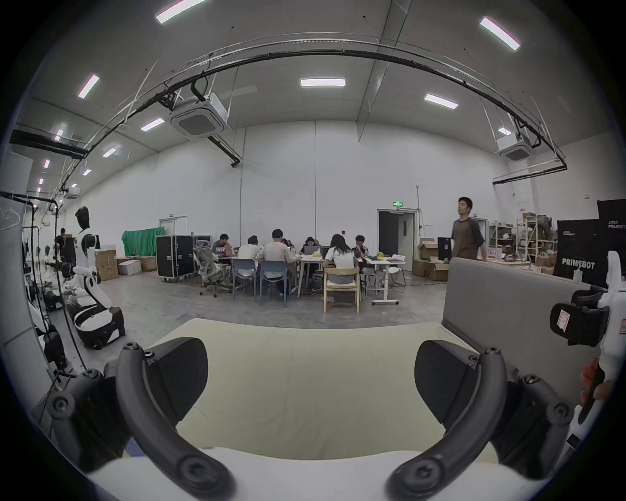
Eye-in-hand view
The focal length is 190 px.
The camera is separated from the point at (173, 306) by 102.2 in.
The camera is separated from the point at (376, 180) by 227.0 in.
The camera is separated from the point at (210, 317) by 94.2 in.
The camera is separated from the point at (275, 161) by 229.4 in.
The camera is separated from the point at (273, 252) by 120.0 in.
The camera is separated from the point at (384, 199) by 228.6 in.
